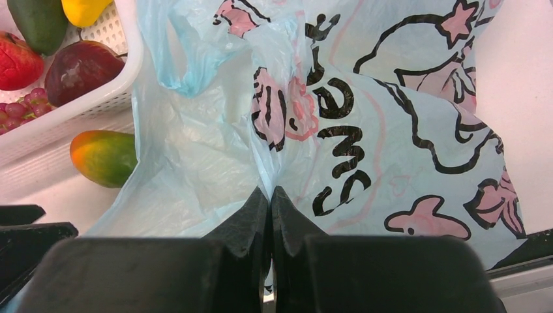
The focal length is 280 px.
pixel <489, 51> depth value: 0.289 m.
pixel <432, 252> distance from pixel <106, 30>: 0.437 m.
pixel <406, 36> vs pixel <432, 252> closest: Pixel <432, 252>.
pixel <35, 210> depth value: 0.265 m.
